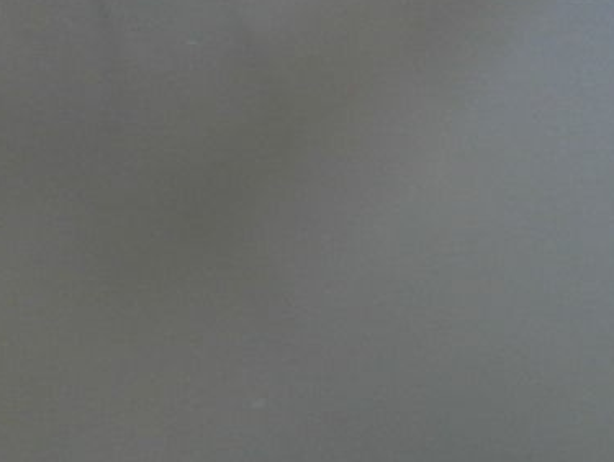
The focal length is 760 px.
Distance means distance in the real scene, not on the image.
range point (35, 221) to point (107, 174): 3 centimetres
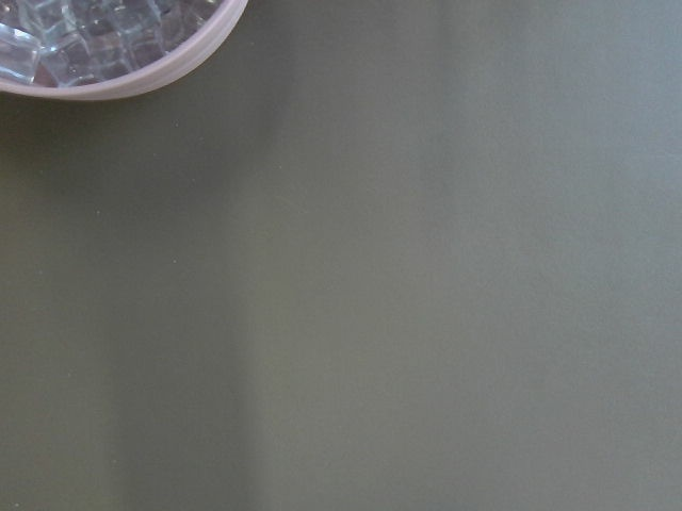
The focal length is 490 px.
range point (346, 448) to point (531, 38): 30 centimetres
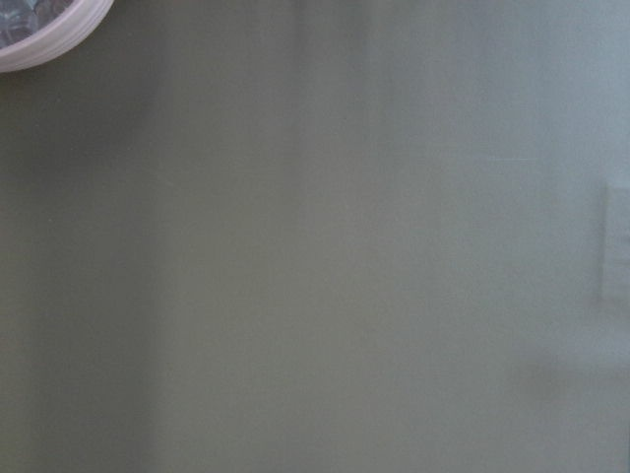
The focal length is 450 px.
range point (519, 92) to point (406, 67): 10 centimetres
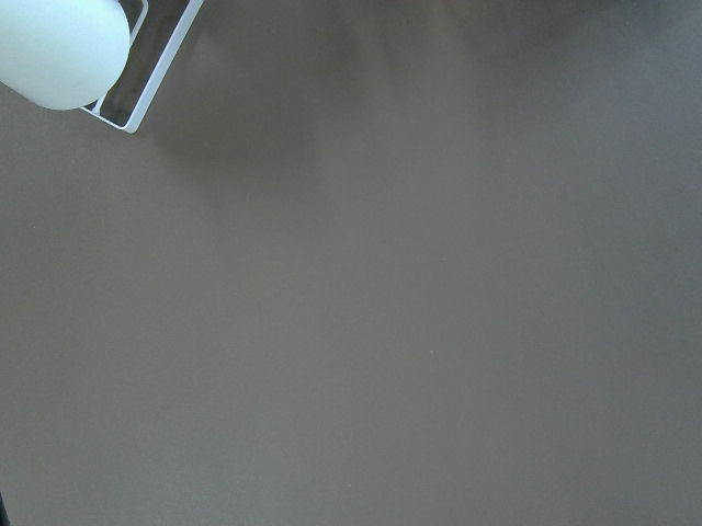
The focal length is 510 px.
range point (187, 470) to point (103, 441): 7 centimetres
